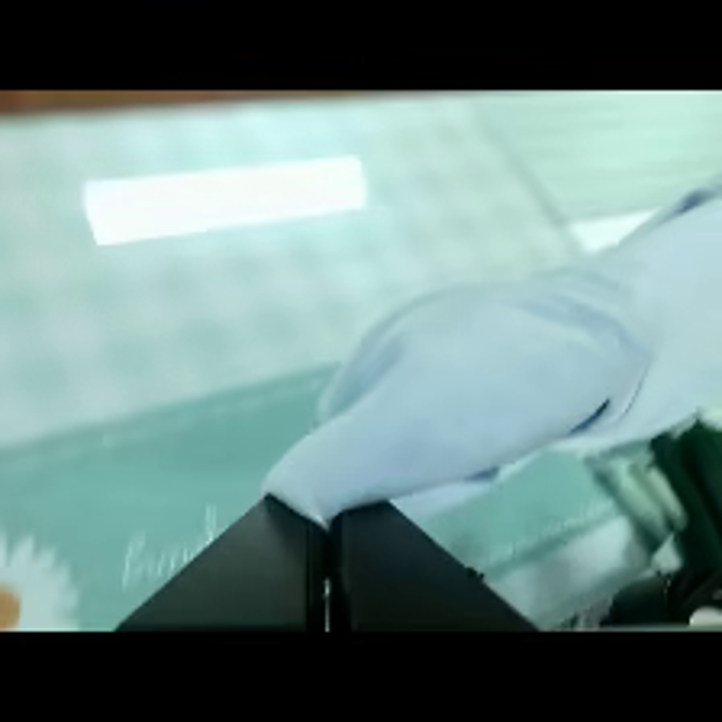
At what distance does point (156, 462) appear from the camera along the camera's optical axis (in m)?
0.648

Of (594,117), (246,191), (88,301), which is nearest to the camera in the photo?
(88,301)

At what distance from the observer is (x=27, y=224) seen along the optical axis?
0.720m

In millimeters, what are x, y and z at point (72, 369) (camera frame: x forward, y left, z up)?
(662, 225, 4)

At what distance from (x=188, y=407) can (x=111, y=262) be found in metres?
0.165

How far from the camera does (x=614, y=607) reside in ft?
2.401

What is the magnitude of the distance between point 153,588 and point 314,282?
1.178 feet

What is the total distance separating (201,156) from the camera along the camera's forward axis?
0.841 m

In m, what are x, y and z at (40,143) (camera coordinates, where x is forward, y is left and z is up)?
(0.771, 0.294, 0.229)

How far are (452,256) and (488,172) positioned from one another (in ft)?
0.564

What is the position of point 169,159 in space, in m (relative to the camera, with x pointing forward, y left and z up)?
(0.823, 0.177, 0.228)

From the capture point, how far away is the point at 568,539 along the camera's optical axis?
0.775m

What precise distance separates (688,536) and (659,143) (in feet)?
2.263

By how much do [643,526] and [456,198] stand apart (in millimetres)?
442

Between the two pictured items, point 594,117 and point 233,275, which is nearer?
point 233,275

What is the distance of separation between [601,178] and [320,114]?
42.8 cm

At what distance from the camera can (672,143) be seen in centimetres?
122.7

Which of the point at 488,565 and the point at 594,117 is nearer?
the point at 488,565

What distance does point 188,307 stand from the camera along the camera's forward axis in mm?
738

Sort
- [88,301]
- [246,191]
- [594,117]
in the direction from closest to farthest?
[88,301], [246,191], [594,117]

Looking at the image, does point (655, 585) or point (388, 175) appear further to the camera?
point (388, 175)

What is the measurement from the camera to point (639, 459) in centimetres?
83.8

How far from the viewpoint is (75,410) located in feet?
2.115
